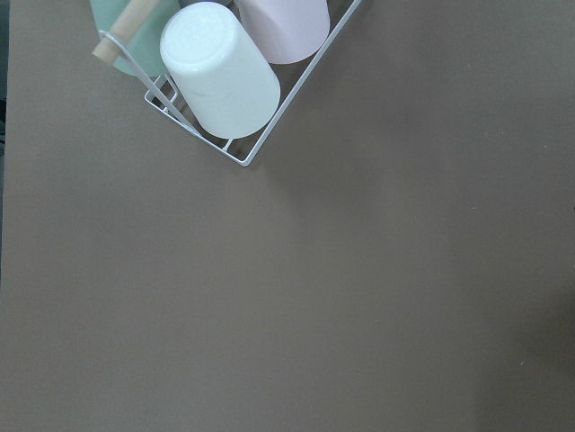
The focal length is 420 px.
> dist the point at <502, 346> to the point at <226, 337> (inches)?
10.1 in
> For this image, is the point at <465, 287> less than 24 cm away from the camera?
nope
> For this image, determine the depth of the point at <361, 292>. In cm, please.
39.8 cm
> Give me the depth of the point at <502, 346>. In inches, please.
14.9 in
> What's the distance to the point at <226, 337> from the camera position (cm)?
40.6 cm
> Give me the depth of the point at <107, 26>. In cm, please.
31.2 cm
